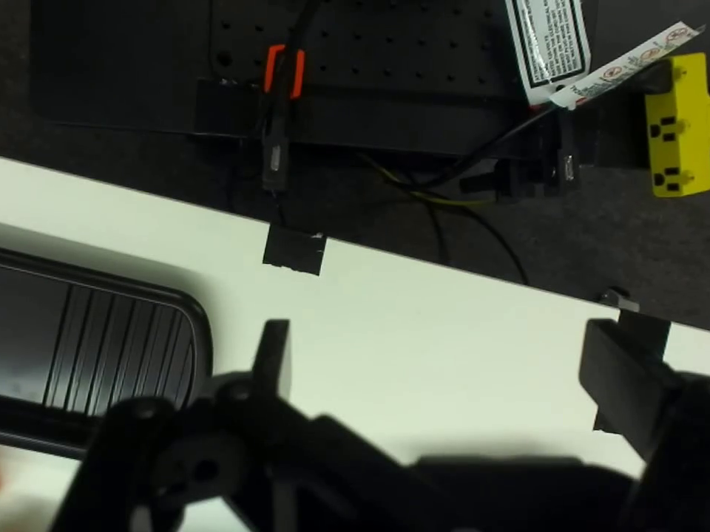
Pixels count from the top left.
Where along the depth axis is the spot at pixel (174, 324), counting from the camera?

The camera is 0.465 metres from the spot at pixel (174, 324).

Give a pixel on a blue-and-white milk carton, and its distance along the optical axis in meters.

There isn't a blue-and-white milk carton in this view.

